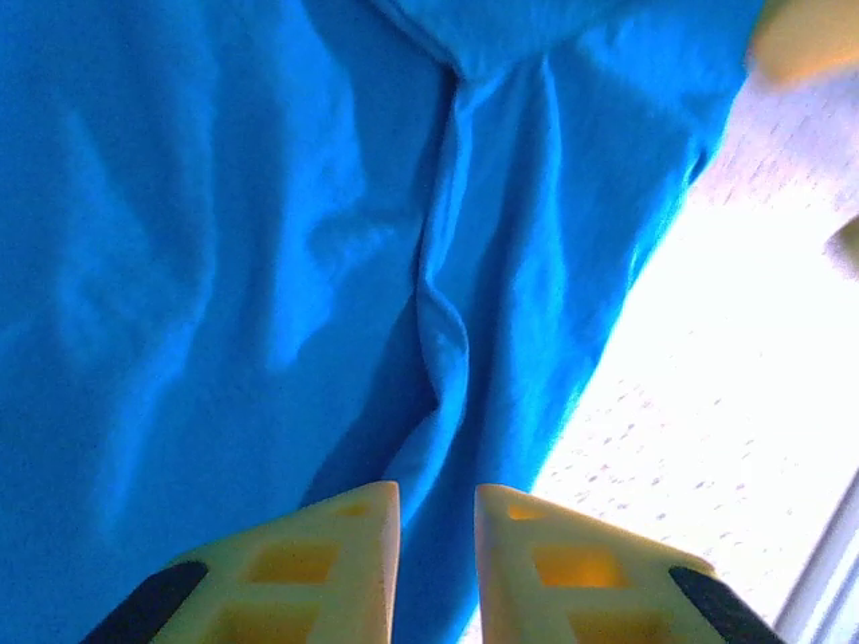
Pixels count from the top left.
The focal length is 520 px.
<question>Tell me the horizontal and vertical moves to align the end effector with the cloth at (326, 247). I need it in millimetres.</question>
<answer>34 millimetres left, then 20 millimetres up</answer>
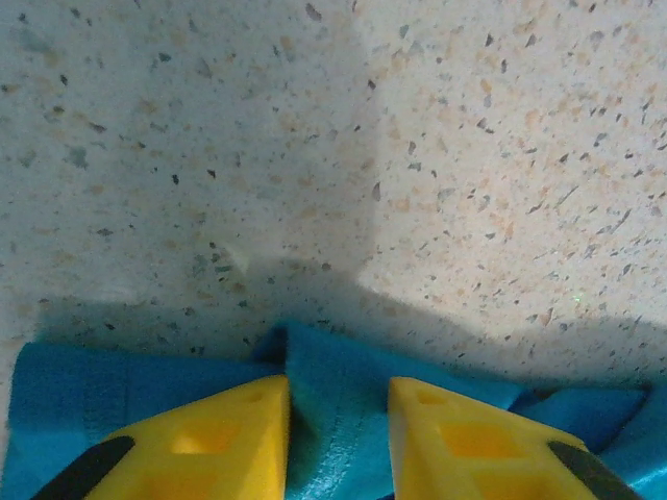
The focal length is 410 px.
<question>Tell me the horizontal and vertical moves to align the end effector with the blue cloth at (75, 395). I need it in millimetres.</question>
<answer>53 millimetres left, then 10 millimetres up</answer>
